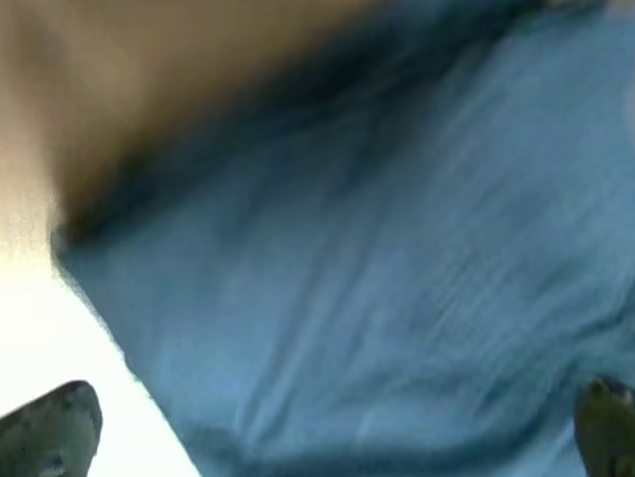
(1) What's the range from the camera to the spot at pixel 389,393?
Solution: 9.7 inches
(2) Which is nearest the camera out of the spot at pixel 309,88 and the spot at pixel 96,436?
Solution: The spot at pixel 96,436
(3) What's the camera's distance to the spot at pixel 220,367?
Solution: 8.4 inches
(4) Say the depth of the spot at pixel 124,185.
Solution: 7.6 inches
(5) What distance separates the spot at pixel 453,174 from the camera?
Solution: 9.7 inches
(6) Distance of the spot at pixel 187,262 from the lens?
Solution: 8.1 inches
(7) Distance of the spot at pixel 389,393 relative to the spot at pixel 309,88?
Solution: 5.8 inches
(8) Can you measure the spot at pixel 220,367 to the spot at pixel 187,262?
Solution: 1.8 inches
